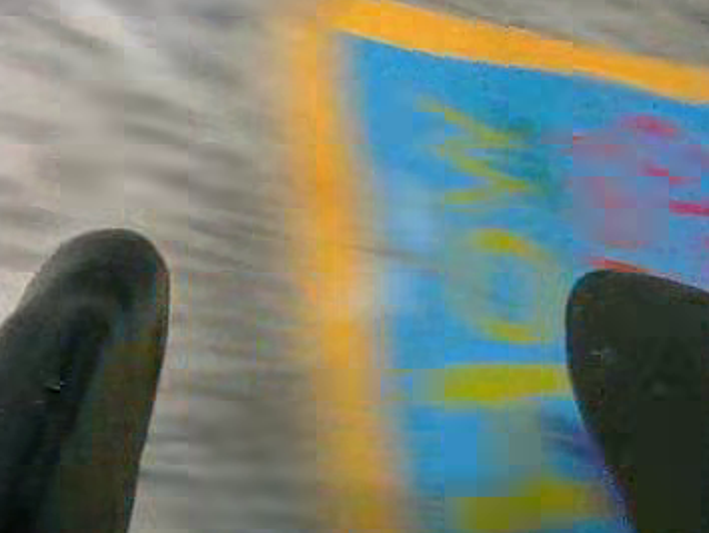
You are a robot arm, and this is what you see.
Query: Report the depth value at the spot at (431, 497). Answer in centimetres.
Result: Somewhere near 15.8 cm.
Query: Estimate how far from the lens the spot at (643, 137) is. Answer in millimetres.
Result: The camera is 220 mm from the spot at (643, 137).
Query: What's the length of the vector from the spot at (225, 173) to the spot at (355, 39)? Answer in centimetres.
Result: approx 5.0 cm
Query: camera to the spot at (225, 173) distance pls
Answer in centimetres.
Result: I'd estimate 16.3 cm.
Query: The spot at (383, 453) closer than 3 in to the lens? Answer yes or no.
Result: no
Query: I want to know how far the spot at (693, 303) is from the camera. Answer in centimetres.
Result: I'd estimate 8.7 cm.
